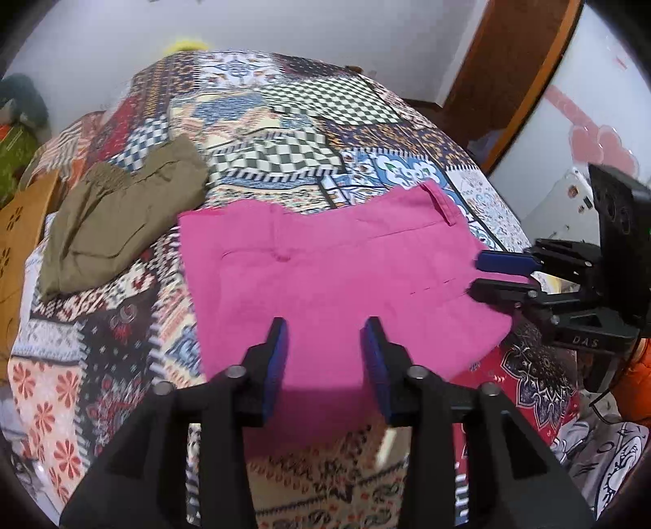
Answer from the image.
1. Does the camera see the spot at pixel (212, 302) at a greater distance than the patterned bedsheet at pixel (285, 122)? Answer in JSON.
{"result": false}
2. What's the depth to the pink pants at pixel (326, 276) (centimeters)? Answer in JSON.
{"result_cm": 14.9}
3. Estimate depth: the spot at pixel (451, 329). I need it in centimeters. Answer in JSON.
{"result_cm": 13.8}
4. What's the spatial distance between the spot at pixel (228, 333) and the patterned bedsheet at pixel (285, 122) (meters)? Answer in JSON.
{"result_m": 0.314}
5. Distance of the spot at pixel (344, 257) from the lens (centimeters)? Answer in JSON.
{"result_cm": 16.1}
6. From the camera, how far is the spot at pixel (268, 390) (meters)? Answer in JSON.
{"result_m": 0.074}
